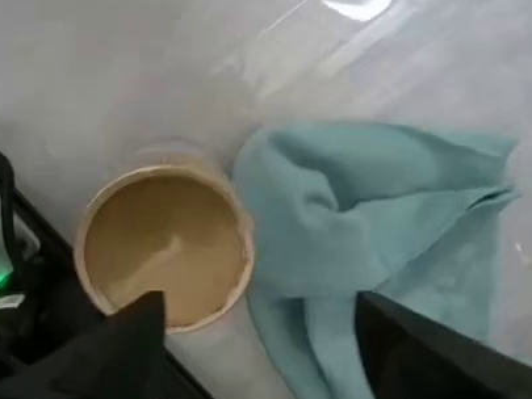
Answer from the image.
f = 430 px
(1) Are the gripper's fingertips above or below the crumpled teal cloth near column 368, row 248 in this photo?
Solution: Below.
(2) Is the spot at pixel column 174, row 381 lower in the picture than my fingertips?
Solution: Yes.
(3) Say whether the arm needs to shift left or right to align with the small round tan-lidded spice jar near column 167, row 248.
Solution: Left.
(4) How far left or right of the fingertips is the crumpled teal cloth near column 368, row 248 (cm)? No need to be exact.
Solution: 6 centimeters to the right.
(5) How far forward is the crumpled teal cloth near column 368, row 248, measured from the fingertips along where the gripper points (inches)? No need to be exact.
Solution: 4 inches.
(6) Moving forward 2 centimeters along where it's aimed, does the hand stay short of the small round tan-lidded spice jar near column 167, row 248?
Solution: Yes.
